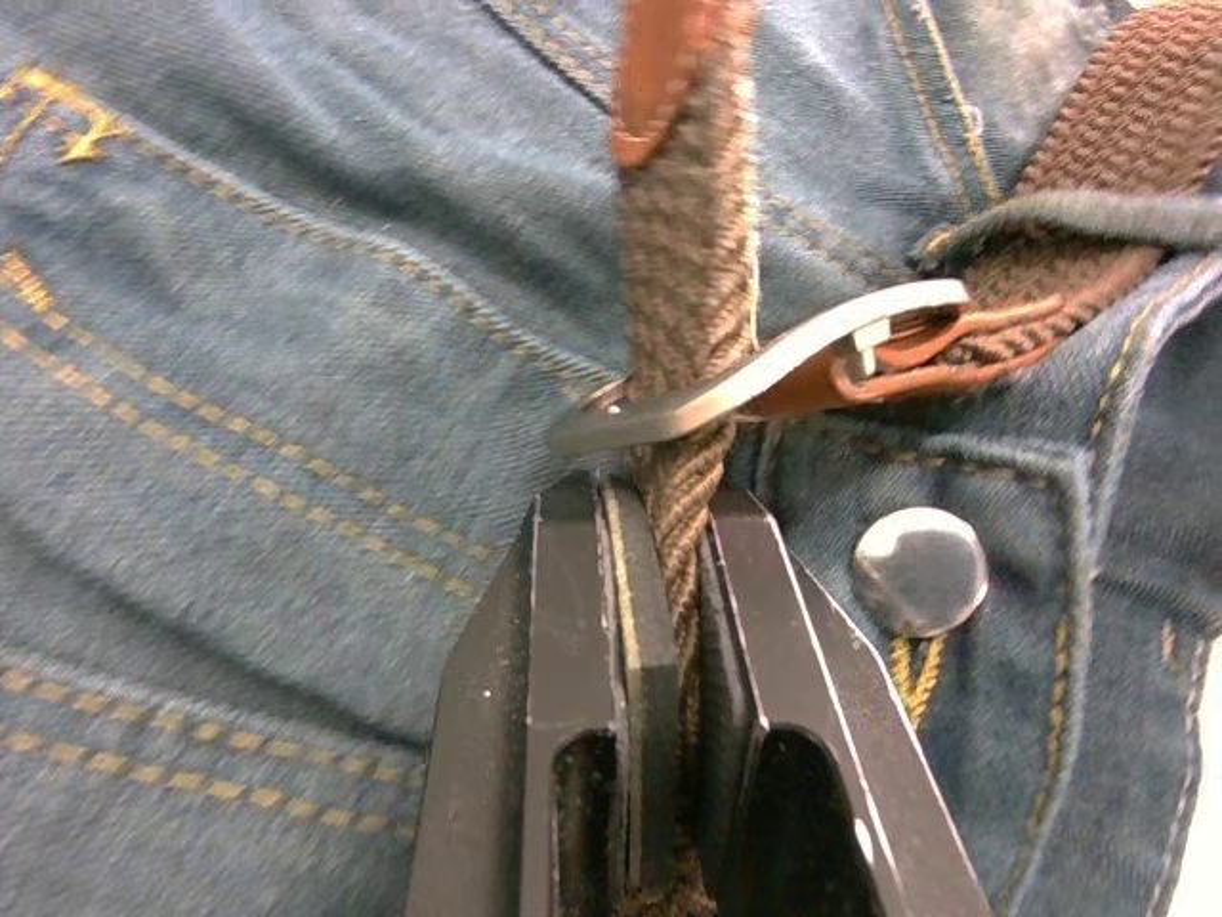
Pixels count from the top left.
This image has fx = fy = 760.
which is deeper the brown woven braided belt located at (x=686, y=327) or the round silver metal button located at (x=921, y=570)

Probably the round silver metal button.

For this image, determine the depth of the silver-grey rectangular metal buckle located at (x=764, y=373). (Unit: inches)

I'd estimate 2.8 inches.

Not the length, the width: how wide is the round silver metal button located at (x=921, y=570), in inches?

Just about 0.6 inches.

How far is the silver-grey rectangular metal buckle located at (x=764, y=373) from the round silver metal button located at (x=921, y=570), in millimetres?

Around 40 millimetres, point to point.

